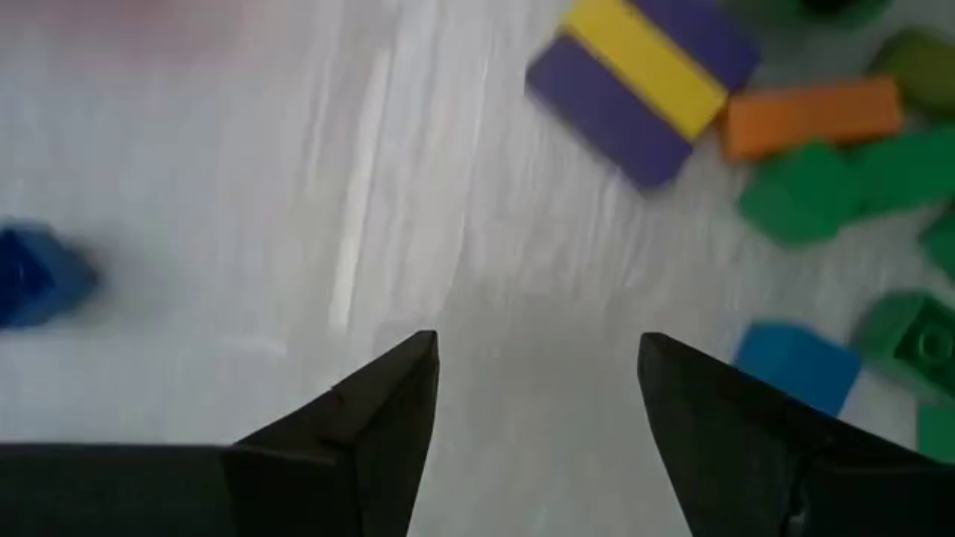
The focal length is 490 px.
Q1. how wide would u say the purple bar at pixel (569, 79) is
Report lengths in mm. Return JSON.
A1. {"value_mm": 26}

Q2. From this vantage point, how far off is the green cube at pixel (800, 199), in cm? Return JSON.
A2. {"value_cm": 18.6}

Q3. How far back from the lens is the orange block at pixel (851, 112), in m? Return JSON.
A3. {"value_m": 0.203}

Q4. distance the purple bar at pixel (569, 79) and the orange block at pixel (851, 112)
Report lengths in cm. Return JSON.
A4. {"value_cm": 12.1}

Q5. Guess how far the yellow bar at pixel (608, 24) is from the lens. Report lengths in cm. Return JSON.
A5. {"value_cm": 20.4}

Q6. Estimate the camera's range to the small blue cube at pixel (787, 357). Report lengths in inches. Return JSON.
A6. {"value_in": 7.2}

